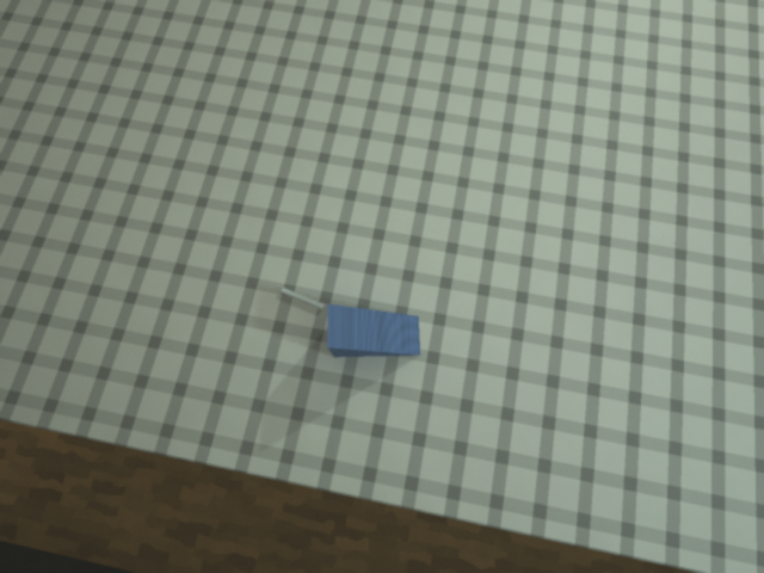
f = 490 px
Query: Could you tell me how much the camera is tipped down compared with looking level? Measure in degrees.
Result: 73
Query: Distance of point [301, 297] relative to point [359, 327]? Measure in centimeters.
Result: 8.3
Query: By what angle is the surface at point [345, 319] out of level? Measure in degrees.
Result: 34
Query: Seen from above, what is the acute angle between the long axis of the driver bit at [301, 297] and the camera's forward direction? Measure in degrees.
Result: 66
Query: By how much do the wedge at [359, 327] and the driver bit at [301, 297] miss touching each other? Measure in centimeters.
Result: 1.5
